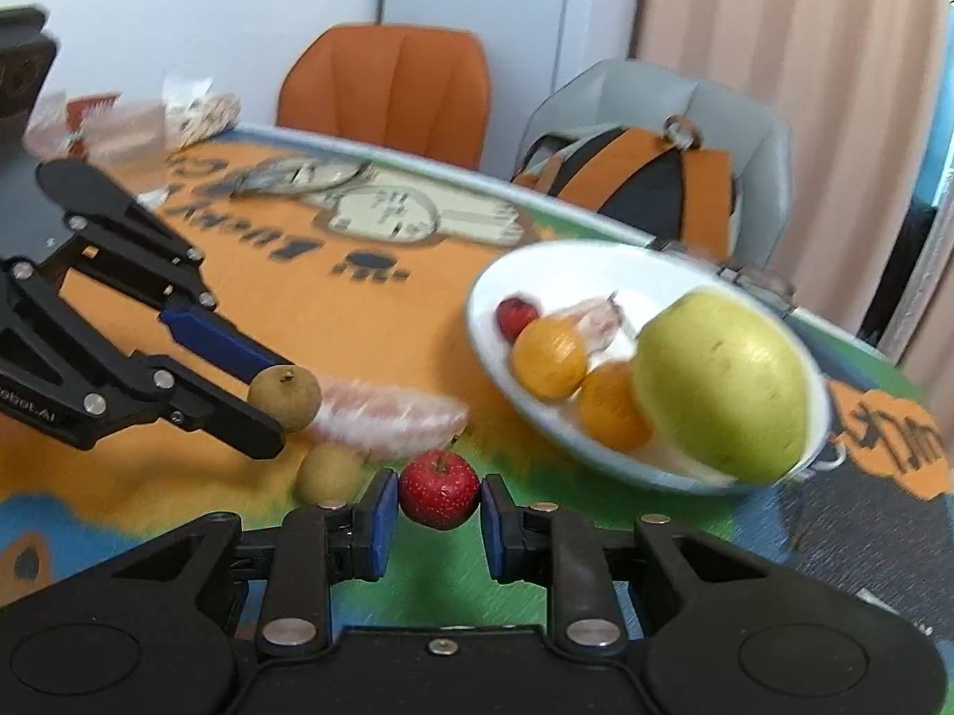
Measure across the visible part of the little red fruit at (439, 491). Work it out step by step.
Real size ≈ 2.4 cm
Edges: (439, 449), (439, 531)
Size in pixels = 531 - 449 = 82 px
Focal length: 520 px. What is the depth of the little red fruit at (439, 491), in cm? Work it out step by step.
Distance from the camera = focal length * real size / size in pixels = 520 * 2.4 / 82 = 15.2 cm
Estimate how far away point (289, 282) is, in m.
0.321
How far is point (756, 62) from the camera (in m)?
0.989
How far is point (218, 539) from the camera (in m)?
0.082
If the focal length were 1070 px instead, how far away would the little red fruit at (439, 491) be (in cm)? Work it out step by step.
Distance from the camera = focal length * real size / size in pixels = 1070 * 2.4 / 82 = 31.3 cm
